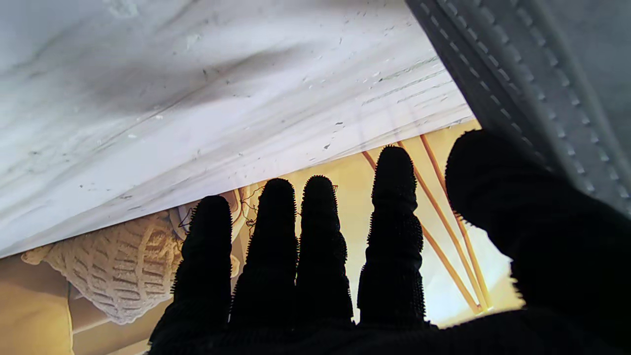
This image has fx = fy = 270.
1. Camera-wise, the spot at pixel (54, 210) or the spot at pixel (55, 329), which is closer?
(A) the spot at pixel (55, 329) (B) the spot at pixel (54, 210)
(B) the spot at pixel (54, 210)
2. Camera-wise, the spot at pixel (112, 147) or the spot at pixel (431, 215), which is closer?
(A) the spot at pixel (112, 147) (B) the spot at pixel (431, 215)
(A) the spot at pixel (112, 147)
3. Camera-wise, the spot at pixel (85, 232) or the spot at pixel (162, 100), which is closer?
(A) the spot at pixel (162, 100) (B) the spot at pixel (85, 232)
(A) the spot at pixel (162, 100)
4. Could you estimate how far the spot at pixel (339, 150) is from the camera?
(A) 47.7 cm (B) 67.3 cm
(A) 47.7 cm
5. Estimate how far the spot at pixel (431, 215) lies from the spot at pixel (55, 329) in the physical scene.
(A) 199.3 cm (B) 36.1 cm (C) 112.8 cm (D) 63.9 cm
(D) 63.9 cm
